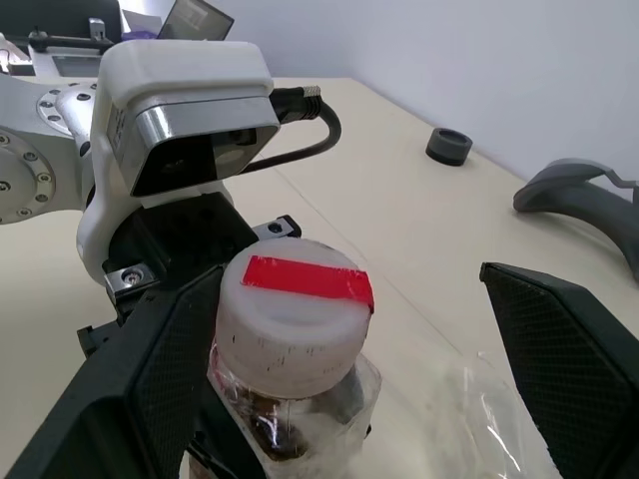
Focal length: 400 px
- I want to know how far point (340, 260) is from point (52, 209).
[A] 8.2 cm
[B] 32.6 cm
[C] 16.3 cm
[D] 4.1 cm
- C
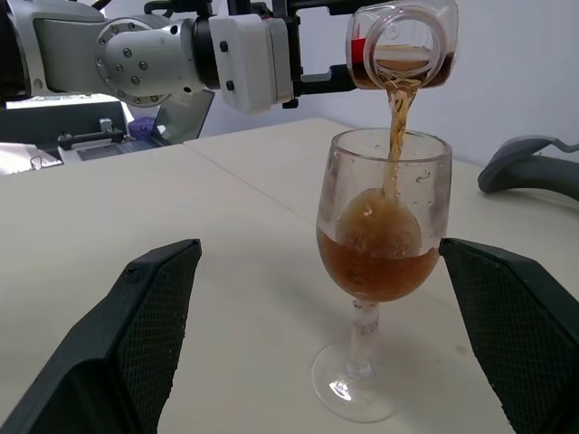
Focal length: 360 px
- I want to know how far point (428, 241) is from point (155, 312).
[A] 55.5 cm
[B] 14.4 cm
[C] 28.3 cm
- B
